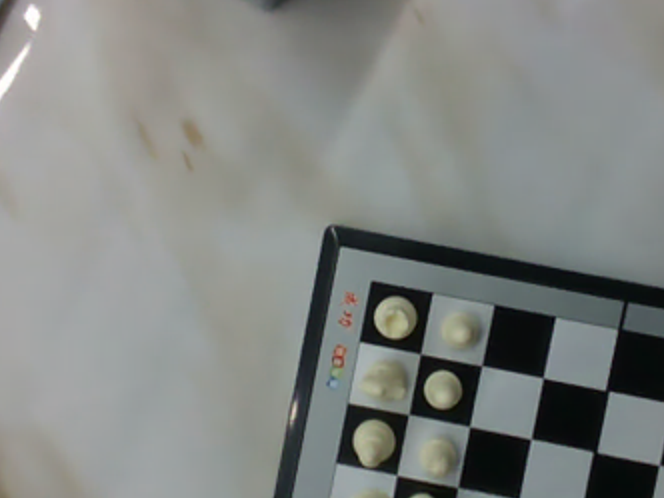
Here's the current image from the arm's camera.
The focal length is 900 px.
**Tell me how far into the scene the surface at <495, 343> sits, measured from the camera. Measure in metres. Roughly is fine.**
0.32 m

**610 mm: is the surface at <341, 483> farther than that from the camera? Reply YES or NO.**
NO

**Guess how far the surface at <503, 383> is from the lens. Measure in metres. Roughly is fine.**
0.32 m

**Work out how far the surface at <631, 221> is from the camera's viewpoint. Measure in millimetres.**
330 mm

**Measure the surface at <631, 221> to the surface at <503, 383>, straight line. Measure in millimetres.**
77 mm

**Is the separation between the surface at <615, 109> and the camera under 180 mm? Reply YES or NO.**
NO

